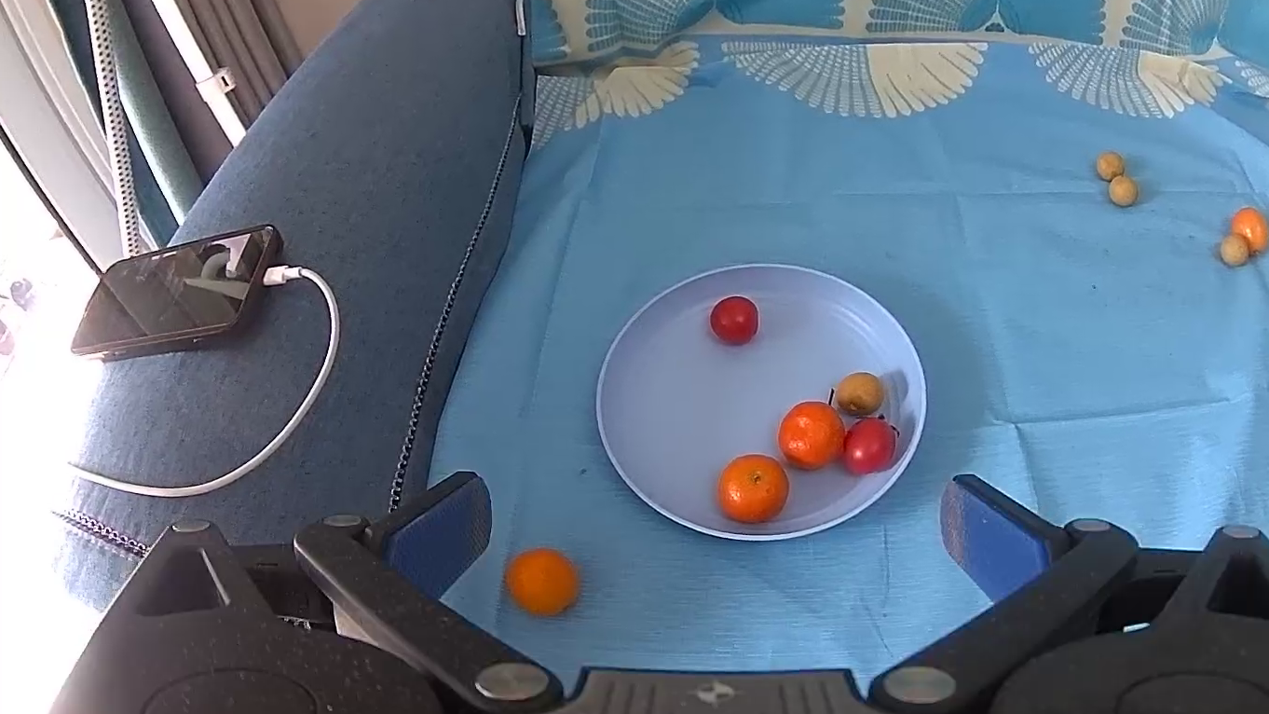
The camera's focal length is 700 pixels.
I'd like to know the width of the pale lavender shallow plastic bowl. 19.6 cm.
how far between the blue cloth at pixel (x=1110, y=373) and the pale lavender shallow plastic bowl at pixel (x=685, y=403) 28.4 cm.
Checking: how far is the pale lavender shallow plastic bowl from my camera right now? 42.5 cm.
